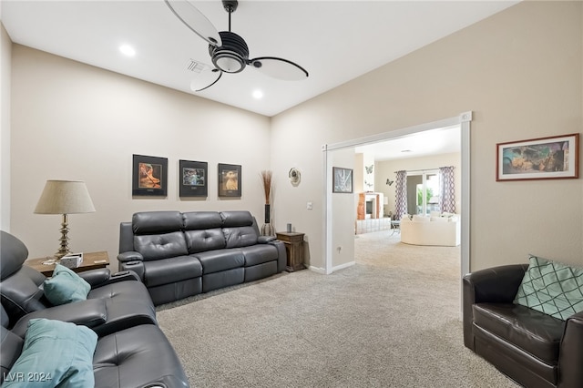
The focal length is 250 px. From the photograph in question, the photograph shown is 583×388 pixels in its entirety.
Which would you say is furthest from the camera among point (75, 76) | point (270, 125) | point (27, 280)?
point (270, 125)

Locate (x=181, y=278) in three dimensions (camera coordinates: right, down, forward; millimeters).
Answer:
(-1394, 1070, 3193)

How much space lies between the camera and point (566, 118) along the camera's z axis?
208 cm

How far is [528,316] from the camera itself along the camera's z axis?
1.81m

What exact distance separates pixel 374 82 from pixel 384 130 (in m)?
0.74

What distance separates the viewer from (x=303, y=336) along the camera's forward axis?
7.87ft

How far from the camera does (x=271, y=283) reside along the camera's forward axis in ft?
12.6

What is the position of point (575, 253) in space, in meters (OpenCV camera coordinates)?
(2.31, 0.49, 2.04)

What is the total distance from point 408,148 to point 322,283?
21.4 feet

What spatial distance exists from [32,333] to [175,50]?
307 centimetres

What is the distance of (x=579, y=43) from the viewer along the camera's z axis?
80.0 inches

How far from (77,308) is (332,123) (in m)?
3.85

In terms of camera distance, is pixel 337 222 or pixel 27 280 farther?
pixel 337 222

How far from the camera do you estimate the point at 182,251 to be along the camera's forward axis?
373 cm

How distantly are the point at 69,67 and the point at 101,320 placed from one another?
343 centimetres

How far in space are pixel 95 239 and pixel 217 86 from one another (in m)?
2.86

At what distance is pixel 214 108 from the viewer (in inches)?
185

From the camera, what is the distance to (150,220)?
11.9ft

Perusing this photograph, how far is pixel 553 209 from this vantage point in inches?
84.5

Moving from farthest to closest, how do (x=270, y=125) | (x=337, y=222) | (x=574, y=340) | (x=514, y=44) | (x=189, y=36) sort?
(x=270, y=125) → (x=337, y=222) → (x=189, y=36) → (x=514, y=44) → (x=574, y=340)

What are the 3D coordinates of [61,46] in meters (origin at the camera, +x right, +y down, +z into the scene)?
(-2.74, -1.75, 3.00)

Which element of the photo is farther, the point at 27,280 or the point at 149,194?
the point at 149,194

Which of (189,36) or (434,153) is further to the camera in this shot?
(434,153)
